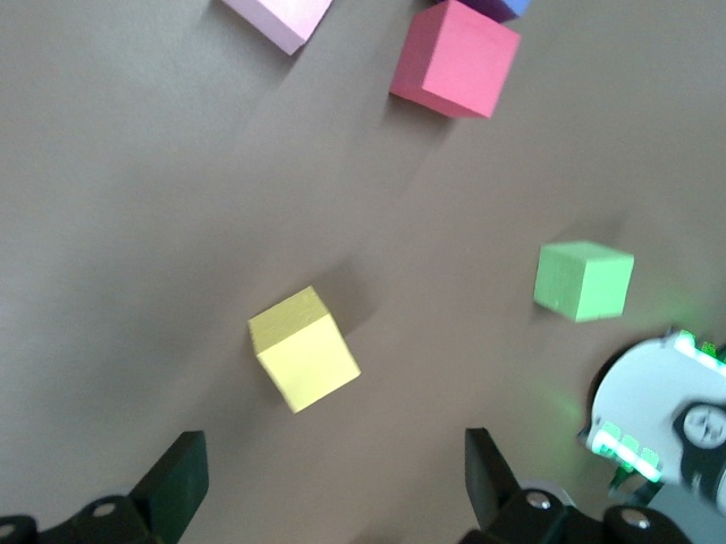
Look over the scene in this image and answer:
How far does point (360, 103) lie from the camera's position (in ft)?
1.12

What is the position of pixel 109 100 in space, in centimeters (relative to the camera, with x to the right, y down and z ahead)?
(-16.9, -11.4, 28.6)

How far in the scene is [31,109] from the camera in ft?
0.90

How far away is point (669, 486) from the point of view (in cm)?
47.1

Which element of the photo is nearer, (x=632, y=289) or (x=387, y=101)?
(x=387, y=101)

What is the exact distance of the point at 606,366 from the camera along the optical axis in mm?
541

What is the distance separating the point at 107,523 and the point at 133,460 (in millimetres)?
326

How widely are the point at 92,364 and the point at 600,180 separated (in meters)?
0.49

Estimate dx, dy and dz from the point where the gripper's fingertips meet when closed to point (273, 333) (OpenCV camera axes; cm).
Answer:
(-5.8, -1.5, 16.7)

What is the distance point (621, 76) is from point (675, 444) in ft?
1.24

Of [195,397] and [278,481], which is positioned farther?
[278,481]

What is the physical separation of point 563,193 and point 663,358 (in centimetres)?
27.0

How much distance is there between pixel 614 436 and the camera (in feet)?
1.68

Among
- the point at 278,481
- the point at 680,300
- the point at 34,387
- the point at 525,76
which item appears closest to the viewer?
the point at 34,387

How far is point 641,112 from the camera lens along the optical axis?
433 millimetres

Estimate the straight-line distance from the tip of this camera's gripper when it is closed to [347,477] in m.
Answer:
0.33

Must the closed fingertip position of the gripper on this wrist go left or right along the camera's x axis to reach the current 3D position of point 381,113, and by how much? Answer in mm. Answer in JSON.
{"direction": "right", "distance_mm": 24}

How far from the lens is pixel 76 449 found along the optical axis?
0.35 meters

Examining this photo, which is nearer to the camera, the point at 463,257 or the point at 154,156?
the point at 154,156

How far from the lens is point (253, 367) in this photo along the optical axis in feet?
1.25

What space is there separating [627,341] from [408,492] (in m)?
0.32

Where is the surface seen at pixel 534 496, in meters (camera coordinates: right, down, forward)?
(0.040, 0.053, 0.104)

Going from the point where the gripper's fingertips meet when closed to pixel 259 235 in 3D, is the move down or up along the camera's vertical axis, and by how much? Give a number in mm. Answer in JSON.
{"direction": "up", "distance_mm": 90}

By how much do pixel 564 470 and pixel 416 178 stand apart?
458 mm

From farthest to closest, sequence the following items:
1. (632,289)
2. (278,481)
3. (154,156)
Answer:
1. (632,289)
2. (278,481)
3. (154,156)

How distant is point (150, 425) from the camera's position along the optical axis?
1.203ft

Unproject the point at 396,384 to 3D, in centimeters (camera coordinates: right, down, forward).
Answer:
(3.1, 11.1, 44.0)
